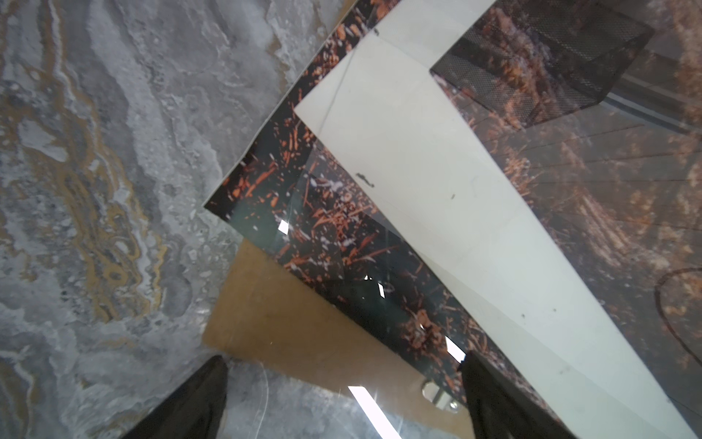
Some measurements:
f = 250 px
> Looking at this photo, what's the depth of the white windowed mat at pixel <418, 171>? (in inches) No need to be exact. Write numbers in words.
four inches
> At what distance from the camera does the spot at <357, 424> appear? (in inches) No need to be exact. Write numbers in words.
four inches
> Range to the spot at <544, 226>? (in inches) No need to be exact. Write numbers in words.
five inches
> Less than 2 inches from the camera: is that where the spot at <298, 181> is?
no
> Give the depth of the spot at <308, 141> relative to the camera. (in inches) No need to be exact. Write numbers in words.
four inches
